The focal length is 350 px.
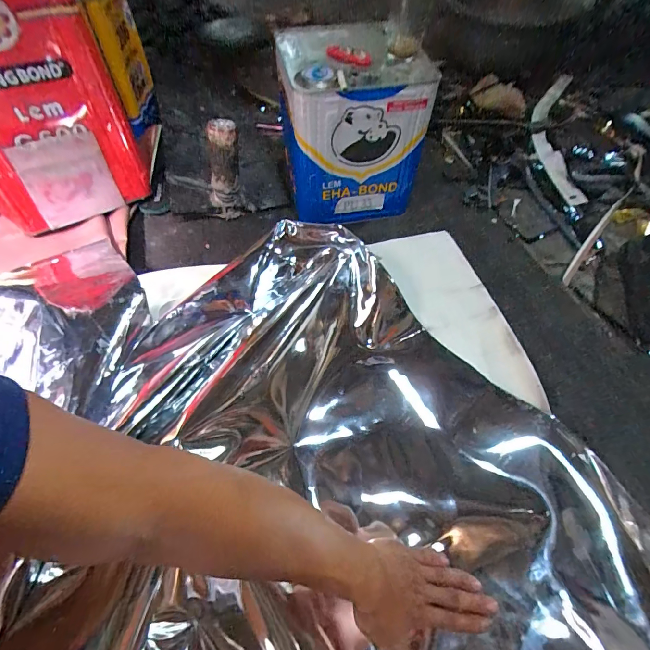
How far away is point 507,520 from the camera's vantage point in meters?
0.451

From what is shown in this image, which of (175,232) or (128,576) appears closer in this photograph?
(128,576)

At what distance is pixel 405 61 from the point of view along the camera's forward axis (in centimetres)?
54.6

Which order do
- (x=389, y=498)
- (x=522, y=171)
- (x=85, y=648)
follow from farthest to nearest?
(x=522, y=171) → (x=389, y=498) → (x=85, y=648)

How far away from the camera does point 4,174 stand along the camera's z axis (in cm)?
57.6

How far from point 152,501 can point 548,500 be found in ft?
1.541

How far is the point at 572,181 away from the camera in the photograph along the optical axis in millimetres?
805

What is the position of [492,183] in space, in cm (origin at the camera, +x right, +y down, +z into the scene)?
(38.1, -32.2, 80.0)

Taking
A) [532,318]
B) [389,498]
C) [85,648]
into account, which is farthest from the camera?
[532,318]

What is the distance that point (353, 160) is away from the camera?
0.609 metres

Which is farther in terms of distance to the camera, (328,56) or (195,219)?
(195,219)

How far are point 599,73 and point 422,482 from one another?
49.35 inches

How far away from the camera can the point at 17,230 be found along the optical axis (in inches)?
24.90

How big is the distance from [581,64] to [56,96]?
4.257 feet

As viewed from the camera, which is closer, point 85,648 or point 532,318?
point 85,648

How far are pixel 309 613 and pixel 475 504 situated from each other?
24.6 centimetres

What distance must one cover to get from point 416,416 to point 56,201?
2.352 ft

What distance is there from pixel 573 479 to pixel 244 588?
422mm

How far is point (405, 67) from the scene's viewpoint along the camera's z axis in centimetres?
54.6

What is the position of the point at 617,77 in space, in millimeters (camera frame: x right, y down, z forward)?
(832, -703, 999)

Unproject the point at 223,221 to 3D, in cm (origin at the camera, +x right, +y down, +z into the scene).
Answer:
(-21.1, -21.6, 73.2)

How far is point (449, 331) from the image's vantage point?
0.601 meters

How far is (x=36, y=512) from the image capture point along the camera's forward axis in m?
0.168
